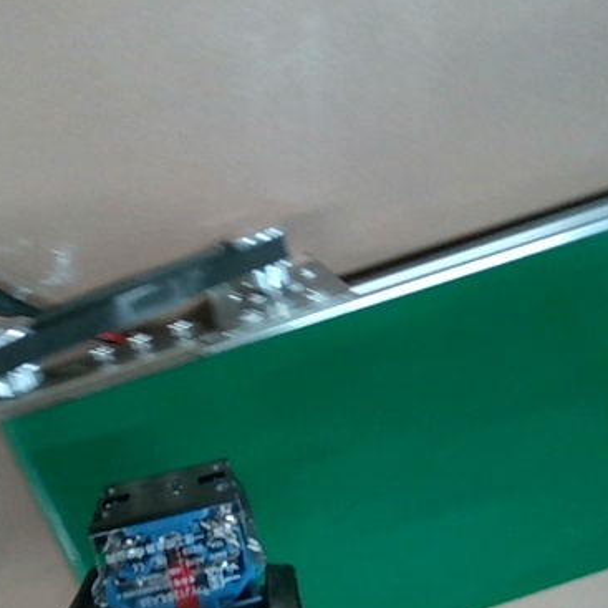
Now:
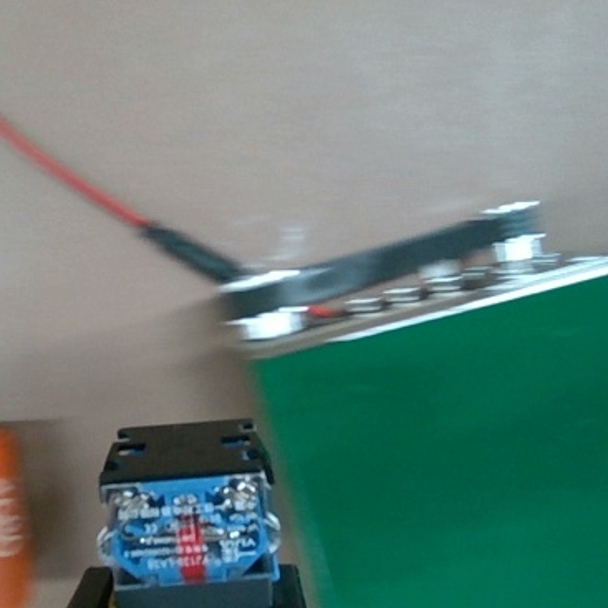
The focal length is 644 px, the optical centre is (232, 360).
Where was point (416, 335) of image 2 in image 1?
[154, 387]
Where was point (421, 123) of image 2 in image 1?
[182, 136]
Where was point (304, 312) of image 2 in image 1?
[42, 369]
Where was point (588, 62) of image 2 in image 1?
[350, 65]
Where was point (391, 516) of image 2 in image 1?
hidden
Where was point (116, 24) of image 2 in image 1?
out of view
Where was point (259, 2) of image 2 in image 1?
out of view
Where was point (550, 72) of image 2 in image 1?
[312, 76]
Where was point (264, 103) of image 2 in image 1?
[10, 122]
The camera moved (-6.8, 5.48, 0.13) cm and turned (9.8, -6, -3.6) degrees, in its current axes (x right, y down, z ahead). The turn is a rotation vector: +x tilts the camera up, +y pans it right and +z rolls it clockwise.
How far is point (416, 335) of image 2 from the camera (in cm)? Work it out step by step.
In image 1: (154, 387)
Lens distortion: small
Without the rotation = (154, 387) rotated by (-9.8, 6, 3.6) degrees = (216, 496)
Parallax in x = 216 - 416 = -200 px
Pixels from centre = 216 - 232 = -16 px
Depth = (focal length · move right - pixels from centre · move ahead) / parallax = (644 · (-6.8) - (-16) · 0.13) / (-200) = (-4379.2 - (-2.08)) / (-200) = -4377.12 / (-200) = 21.9 cm
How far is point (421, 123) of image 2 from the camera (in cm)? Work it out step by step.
In image 1: (182, 136)
Lens distortion: small
Without the rotation = (182, 136) rotated by (-9.8, 6, 3.6) degrees = (261, 253)
Parallax in x = 261 - 421 = -160 px
Pixels from centre = 261 - 232 = 29 px
Depth = (focal length · move right - pixels from centre · move ahead) / parallax = (644 · (-6.8) - 29 · 0.13) / (-160) = (-4379.2 - 3.77) / (-160) = -4382.97 / (-160) = 27.4 cm
